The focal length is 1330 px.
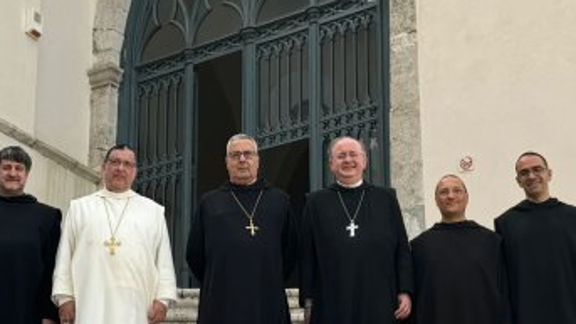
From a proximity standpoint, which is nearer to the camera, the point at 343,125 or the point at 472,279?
the point at 472,279

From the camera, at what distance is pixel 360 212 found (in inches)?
235

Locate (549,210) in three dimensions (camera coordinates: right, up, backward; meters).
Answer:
(1.18, -0.22, -6.06)

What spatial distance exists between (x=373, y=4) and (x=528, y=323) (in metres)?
6.32

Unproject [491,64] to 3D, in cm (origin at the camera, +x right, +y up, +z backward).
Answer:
(160, 77, -1065)

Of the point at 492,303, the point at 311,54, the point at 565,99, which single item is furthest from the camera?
the point at 311,54

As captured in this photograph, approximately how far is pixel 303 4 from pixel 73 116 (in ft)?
8.36

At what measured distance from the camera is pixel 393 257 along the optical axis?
19.2 feet

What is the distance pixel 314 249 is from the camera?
5.93m

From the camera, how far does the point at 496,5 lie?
10.8 m

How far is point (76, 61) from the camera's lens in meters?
13.2

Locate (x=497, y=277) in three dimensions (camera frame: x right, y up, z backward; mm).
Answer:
(916, -507, -5878)

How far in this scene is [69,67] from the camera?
43.0ft

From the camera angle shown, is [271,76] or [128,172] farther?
[271,76]

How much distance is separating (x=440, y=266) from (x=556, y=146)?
4508 mm

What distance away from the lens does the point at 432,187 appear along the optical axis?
10.6m

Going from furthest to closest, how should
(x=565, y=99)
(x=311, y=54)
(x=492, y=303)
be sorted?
(x=311, y=54), (x=565, y=99), (x=492, y=303)

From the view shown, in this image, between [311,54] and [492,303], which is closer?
[492,303]

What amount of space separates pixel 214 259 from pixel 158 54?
25.1 ft

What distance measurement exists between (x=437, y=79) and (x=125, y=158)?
5.40 meters

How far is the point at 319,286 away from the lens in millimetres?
5832

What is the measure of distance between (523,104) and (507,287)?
4638 millimetres

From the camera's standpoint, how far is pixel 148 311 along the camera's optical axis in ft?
18.9
